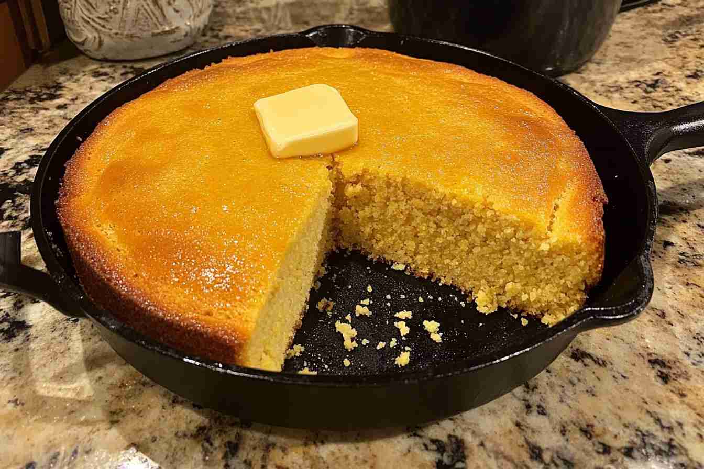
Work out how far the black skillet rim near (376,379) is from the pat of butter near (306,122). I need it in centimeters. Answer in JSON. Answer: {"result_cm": 14.2}
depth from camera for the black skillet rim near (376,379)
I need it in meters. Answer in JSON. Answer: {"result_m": 0.304}
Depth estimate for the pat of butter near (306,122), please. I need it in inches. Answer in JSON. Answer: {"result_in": 15.6}
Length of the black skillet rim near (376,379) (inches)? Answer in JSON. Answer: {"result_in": 9.0}
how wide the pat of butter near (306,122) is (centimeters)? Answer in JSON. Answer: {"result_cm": 3.2}
